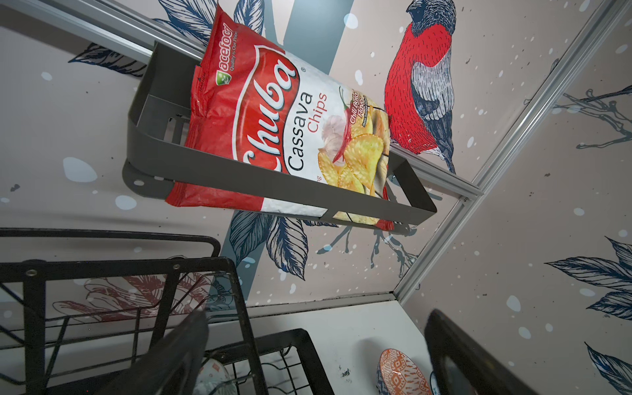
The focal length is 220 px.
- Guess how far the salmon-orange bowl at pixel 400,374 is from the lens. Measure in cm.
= 50.2
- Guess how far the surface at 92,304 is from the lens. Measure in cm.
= 36.5
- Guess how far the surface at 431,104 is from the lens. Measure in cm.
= 47.3
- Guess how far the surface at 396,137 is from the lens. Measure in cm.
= 48.0
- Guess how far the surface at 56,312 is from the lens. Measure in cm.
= 34.4
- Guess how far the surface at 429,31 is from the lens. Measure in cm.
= 39.3
